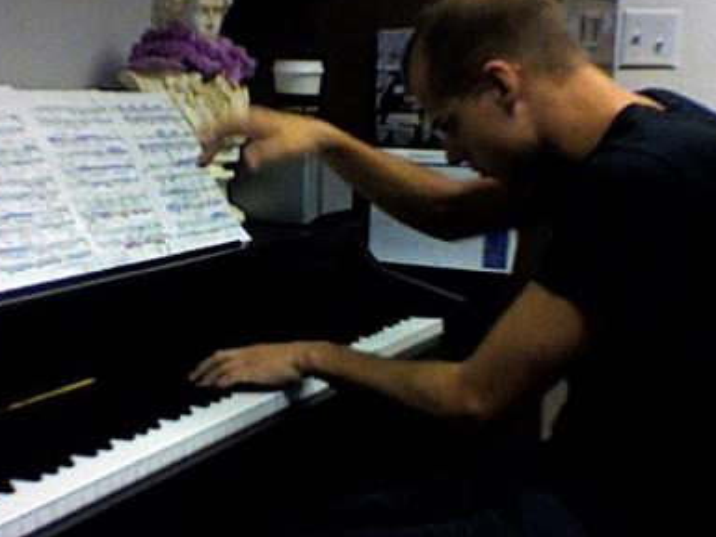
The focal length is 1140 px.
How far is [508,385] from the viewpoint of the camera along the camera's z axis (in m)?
1.35

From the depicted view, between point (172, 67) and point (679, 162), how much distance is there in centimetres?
81

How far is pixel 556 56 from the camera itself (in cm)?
141

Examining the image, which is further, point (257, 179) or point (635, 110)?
point (257, 179)

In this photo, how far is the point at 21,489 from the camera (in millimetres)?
1126

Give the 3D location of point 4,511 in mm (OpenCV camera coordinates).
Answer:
(-334, 231, 1069)

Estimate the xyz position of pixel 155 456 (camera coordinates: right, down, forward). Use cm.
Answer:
(-23, 21, 126)

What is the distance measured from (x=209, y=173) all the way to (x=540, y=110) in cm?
53

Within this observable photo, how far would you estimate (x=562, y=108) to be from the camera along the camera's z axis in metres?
1.41

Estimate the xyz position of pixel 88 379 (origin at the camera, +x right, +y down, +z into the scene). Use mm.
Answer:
(-329, 137, 1382)

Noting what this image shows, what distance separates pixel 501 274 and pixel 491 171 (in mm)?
691

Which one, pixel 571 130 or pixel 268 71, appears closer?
pixel 571 130

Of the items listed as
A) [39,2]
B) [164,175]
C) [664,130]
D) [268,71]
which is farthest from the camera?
[268,71]

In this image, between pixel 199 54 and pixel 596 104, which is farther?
pixel 199 54

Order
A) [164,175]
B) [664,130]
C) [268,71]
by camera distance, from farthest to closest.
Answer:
[268,71] → [164,175] → [664,130]

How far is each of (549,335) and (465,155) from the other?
0.30 metres

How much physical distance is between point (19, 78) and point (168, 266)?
1.85 ft

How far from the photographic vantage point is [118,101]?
1.59 meters

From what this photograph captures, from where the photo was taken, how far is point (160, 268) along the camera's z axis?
1459 millimetres

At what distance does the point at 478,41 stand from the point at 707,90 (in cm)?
123

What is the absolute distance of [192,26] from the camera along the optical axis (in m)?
1.76

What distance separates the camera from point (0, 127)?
4.50 feet

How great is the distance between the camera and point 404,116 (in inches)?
85.4
